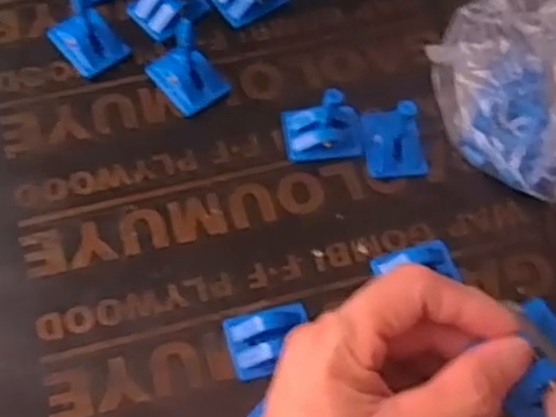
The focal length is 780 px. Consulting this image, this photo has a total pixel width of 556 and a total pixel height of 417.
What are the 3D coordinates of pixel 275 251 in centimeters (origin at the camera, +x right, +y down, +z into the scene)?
(-0.1, 2.4, 44.5)

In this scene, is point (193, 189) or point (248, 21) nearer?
point (193, 189)

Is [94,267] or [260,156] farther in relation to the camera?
[260,156]

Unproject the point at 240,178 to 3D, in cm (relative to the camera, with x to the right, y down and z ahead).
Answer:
(-2.2, -1.8, 46.4)

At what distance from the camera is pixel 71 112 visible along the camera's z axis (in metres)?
0.468

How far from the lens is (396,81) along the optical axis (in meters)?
0.500

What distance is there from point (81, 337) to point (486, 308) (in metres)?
0.210

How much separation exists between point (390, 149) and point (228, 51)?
0.406 ft

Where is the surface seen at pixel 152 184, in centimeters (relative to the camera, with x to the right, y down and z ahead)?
(-7.4, -1.4, 45.5)

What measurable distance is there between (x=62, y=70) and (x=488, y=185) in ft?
0.892

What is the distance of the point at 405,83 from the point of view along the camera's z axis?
1.634ft

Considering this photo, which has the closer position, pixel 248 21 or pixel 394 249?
pixel 394 249

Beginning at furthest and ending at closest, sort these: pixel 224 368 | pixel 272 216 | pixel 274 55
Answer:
pixel 274 55 → pixel 272 216 → pixel 224 368

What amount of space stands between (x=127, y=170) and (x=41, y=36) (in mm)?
116

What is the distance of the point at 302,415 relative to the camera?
0.306m

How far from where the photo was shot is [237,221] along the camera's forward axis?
450 millimetres

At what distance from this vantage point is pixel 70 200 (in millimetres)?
448

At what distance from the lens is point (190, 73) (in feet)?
1.566

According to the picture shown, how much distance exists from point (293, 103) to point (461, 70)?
0.105 meters

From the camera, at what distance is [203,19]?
1.687 ft

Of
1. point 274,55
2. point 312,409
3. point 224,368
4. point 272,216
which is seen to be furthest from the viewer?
point 274,55

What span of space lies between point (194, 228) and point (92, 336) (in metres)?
0.083

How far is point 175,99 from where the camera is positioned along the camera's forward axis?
477 mm
